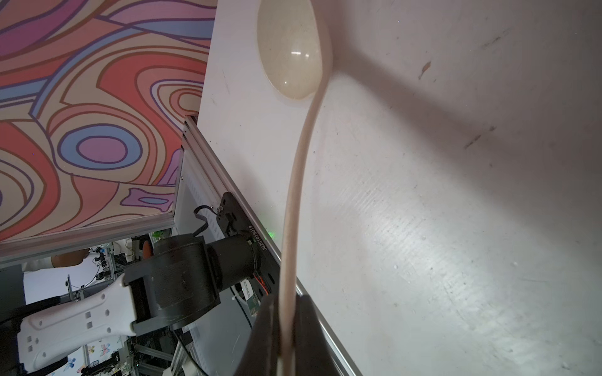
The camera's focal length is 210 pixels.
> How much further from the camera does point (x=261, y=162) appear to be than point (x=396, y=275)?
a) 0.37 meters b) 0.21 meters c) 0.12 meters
c)
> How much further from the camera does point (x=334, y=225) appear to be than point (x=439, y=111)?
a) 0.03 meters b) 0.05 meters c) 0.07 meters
c)
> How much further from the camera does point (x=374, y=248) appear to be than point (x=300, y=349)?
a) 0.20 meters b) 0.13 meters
b)
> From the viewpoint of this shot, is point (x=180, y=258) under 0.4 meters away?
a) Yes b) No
a)
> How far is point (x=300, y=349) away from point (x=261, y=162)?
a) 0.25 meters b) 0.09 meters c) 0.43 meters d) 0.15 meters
a)
